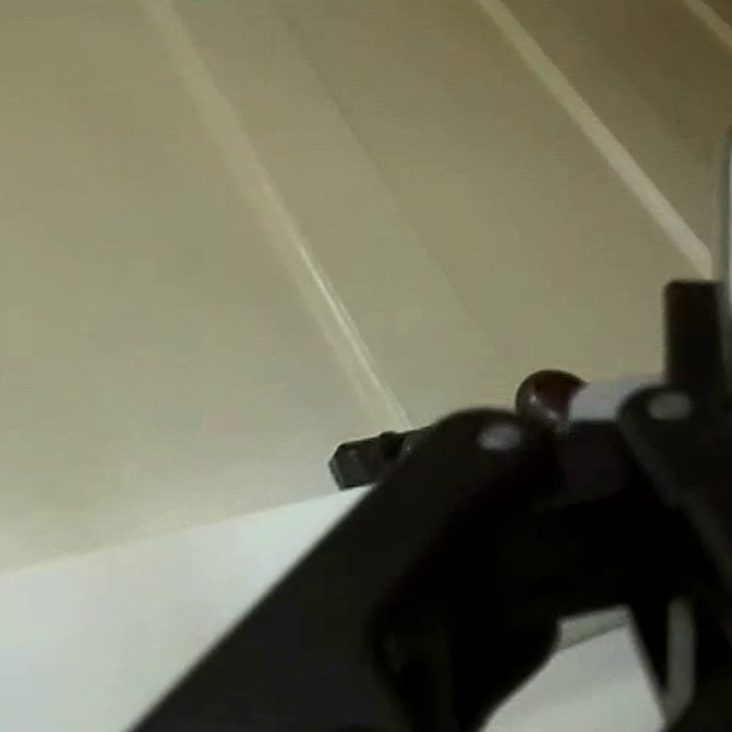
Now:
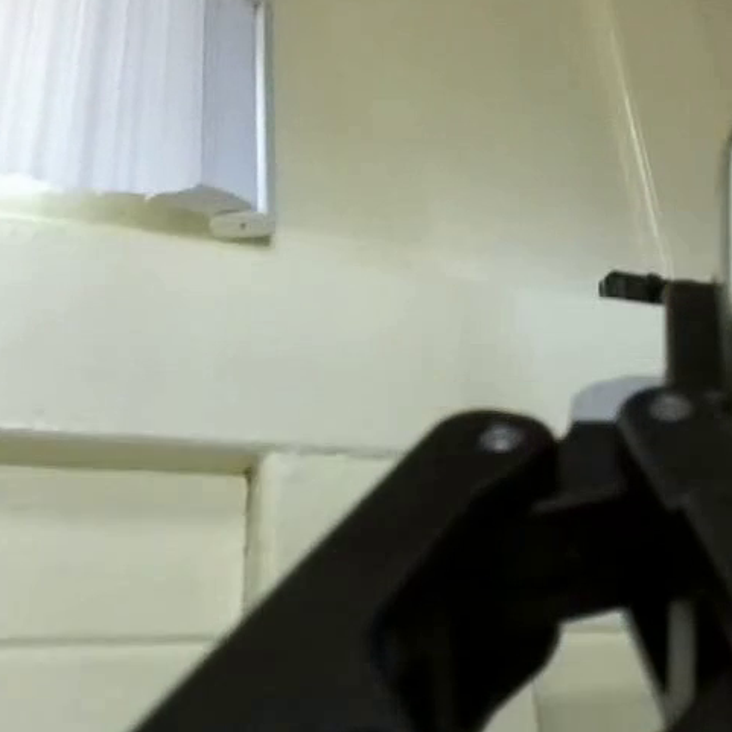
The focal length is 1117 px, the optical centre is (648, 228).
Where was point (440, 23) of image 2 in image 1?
[60, 229]
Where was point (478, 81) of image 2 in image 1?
[125, 280]
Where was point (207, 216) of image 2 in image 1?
out of view
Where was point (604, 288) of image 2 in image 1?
[336, 466]
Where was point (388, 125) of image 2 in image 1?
[26, 365]
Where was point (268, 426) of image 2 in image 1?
out of view
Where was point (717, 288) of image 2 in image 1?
on the gripper
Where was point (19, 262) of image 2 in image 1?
out of view
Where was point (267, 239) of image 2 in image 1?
out of view
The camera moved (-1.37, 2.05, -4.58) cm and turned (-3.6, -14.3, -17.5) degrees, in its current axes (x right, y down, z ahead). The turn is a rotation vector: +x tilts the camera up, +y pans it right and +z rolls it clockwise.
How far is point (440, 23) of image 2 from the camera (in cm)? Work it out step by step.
Same point in image 1: (60, 229)
Lens distortion: small
With the camera's turn undone = (60, 229) rotated by (3.6, 14.3, 17.5) degrees = (408, 40)
Disparity in x = 408 - 440 = -32 px
Pixels from centre = 408 - 648 = -240 px
Depth = (focal length * move right - pixels from centre * move ahead) / disparity = (1117 * (-1.37) - (-240) * (-4.58)) / (-32) = (-1530.29 - 1099.2) / (-32) = -2629.49 / (-32) = 82.2 cm
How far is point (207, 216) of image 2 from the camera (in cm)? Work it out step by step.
Same point in image 1: out of view, so can't triangulate
Depth by eye ~ 56.9 cm
